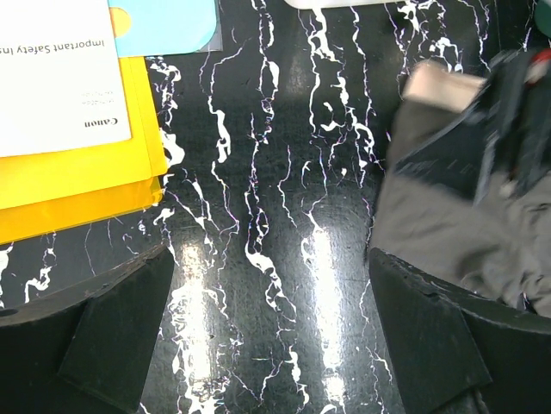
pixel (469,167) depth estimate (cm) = 24.6
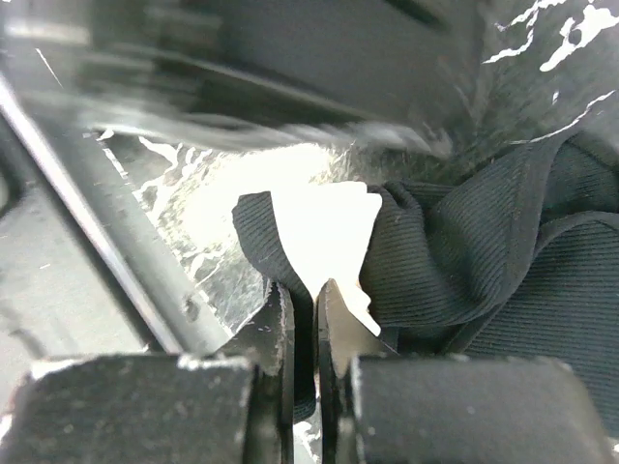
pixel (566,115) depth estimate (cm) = 14.3
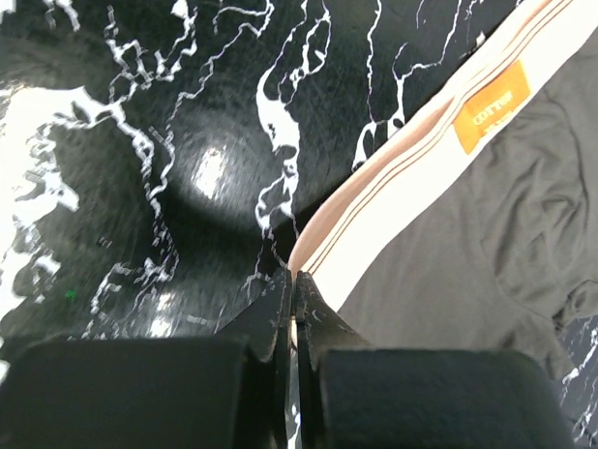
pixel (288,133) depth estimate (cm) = 16.6
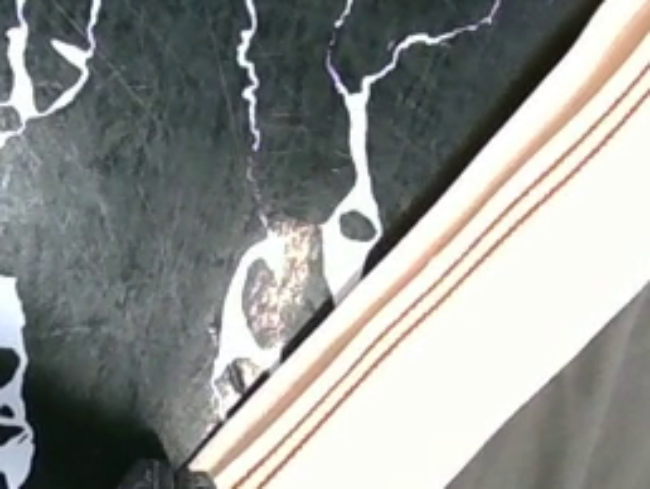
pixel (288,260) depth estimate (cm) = 15.3
